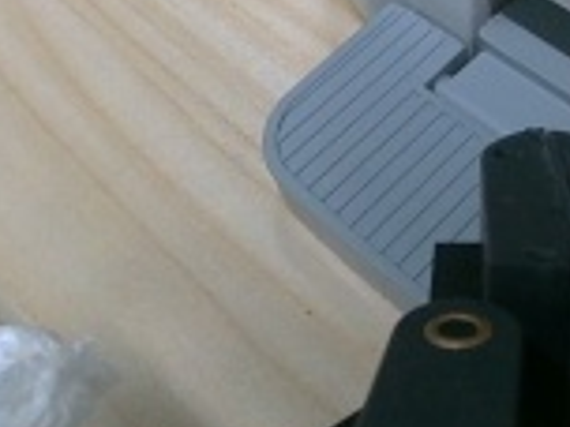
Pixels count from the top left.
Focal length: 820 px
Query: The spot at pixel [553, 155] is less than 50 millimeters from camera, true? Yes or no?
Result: no
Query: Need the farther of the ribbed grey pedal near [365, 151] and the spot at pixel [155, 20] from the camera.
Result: the spot at pixel [155, 20]
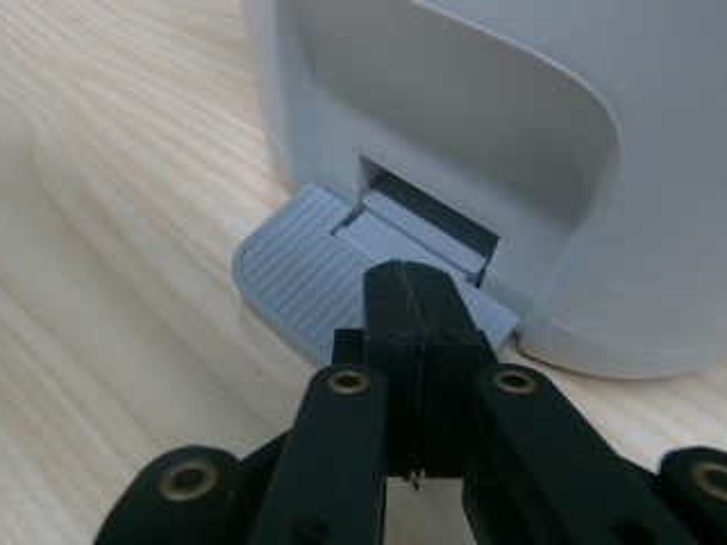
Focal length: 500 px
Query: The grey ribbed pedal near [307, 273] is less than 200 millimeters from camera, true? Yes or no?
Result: yes
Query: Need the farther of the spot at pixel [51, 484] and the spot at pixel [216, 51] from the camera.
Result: the spot at pixel [216, 51]
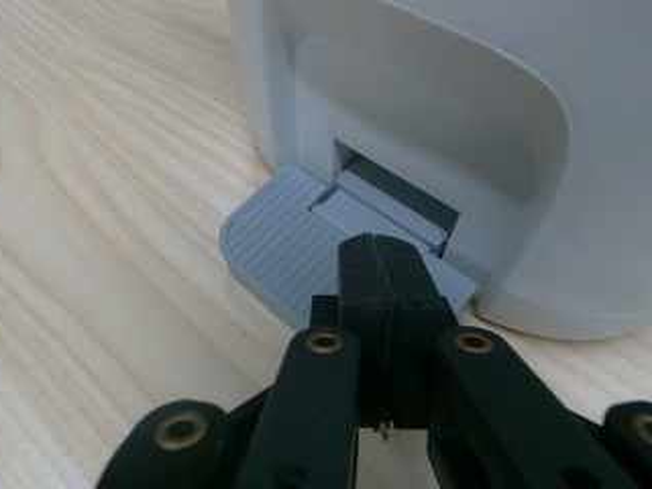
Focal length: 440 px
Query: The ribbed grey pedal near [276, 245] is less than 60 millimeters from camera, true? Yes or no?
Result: no
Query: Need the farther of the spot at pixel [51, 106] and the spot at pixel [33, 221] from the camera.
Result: the spot at pixel [51, 106]
